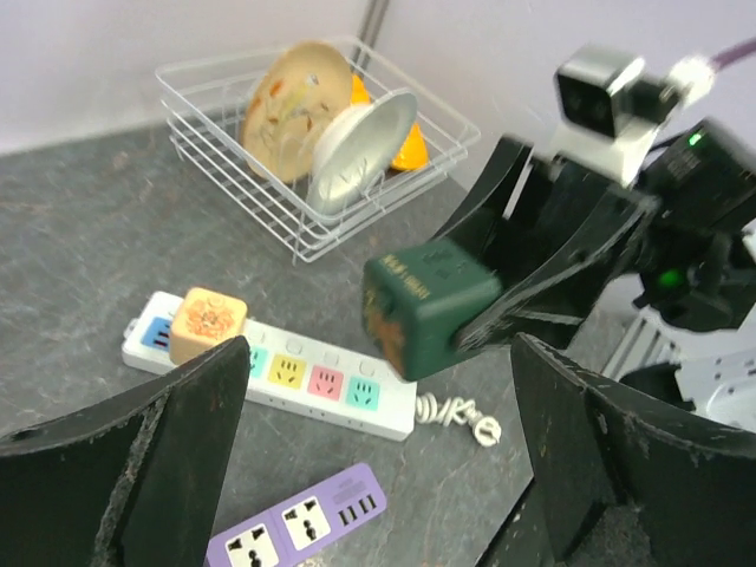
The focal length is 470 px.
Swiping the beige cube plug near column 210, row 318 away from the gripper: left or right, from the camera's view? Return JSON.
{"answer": "left"}
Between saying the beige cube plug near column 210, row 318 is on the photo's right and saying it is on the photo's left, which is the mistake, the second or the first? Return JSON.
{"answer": "the first"}
